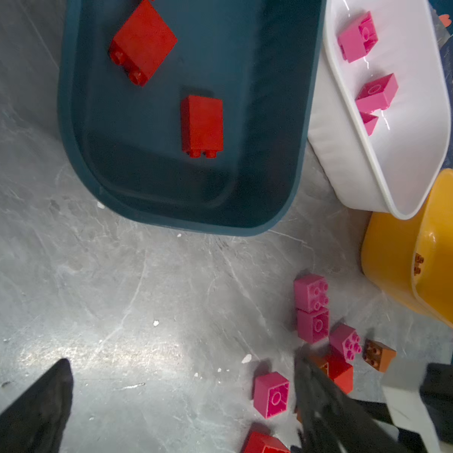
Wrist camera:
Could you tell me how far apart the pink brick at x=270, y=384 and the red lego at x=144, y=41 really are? 12.2in
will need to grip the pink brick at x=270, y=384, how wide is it 1.5in
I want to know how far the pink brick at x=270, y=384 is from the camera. 10.4in
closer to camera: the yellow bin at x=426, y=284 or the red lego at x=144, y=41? The red lego
